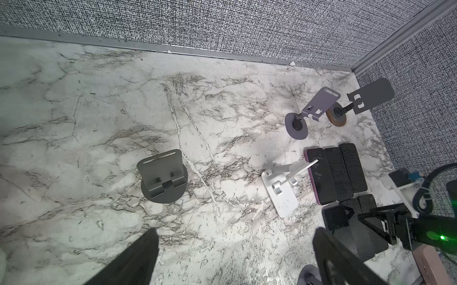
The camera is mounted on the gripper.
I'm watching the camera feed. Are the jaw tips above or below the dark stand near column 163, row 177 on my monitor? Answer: Below.
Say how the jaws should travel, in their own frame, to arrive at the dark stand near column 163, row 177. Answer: Left by 0.106 meters / down by 0.059 meters / forward by 0.134 meters.
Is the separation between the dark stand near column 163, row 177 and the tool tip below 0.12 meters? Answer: No.
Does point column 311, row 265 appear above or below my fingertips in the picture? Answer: Below.
